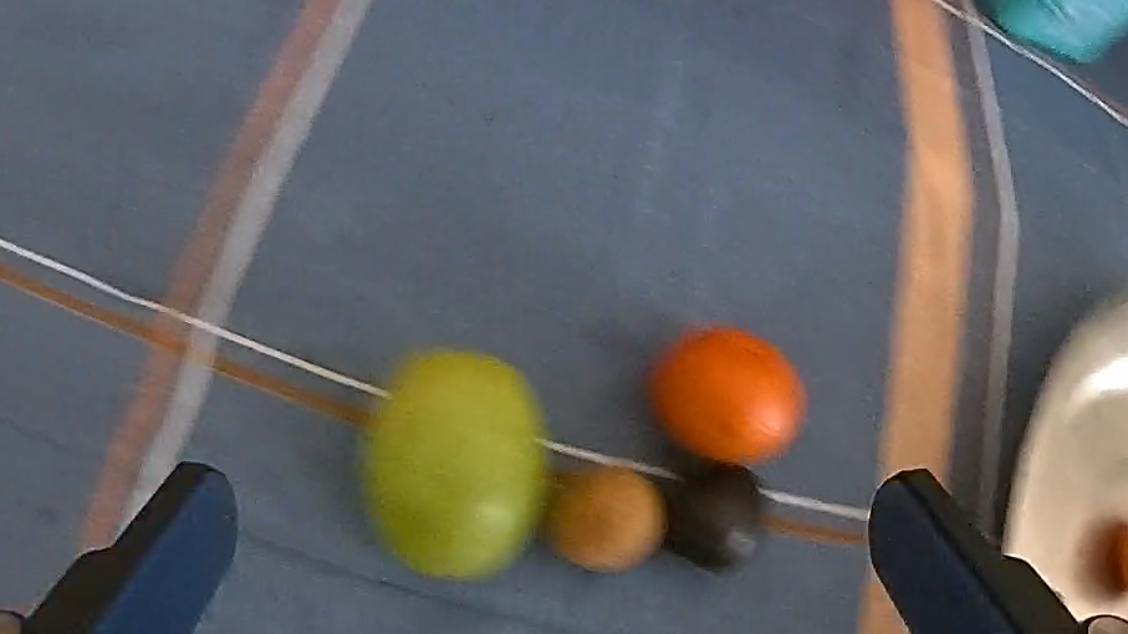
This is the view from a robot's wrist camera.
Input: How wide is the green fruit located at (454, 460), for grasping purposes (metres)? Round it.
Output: 0.04 meters.
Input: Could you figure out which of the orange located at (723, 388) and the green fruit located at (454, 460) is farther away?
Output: The orange.
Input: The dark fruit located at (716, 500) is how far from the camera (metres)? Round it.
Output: 0.17 meters.
